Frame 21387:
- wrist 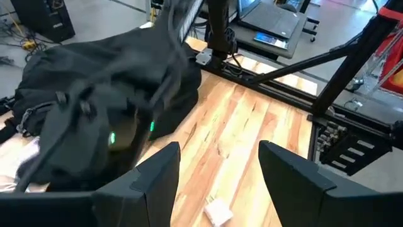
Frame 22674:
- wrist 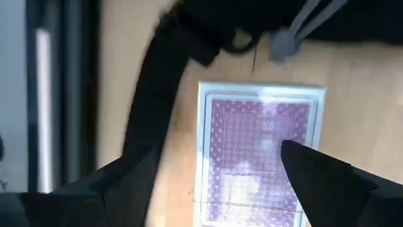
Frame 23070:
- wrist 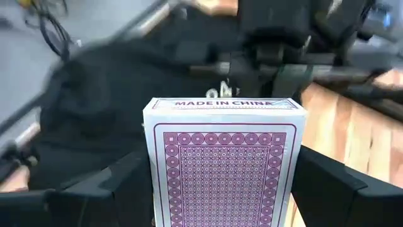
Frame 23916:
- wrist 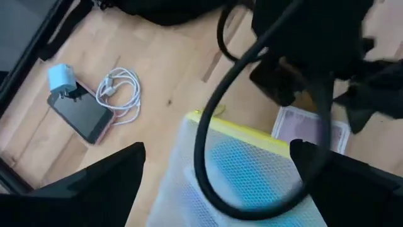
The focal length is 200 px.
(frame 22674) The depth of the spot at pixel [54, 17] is 115 millimeters.
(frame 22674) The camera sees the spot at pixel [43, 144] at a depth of 135 millimeters.
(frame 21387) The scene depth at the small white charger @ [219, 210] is 421 millimeters.
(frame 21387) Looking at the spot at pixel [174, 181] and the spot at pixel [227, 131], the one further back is the spot at pixel [227, 131].
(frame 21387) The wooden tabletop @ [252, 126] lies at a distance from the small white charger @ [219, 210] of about 259 millimeters.
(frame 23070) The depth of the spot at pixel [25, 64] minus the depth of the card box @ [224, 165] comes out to 1416 millimeters.
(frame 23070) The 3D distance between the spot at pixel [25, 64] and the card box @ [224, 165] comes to 1988 millimeters.
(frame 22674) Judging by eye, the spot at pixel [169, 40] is 115 millimeters from the camera.
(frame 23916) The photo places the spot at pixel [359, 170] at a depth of 71 millimeters.
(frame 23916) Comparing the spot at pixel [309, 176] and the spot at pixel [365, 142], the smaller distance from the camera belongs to the spot at pixel [309, 176].
